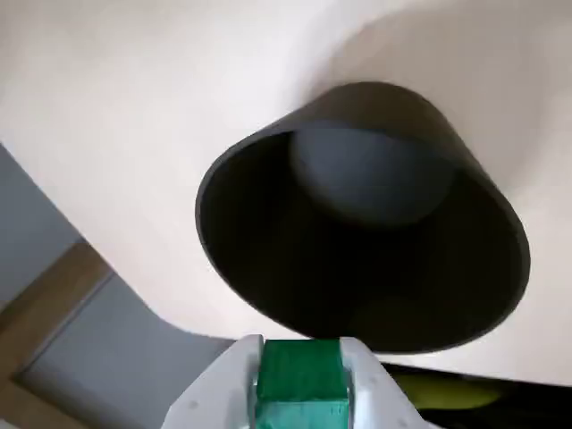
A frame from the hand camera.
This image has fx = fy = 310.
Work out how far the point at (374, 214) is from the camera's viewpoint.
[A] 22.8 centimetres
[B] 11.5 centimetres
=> A
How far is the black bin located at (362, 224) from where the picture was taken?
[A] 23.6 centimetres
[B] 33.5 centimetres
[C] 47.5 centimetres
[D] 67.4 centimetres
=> A
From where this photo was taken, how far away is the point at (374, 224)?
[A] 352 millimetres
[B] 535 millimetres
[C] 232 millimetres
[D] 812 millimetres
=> C
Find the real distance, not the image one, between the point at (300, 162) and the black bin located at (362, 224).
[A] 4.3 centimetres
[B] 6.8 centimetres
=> B
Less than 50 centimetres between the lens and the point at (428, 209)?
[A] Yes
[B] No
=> A
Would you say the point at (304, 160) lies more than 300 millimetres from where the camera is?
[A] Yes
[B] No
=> B
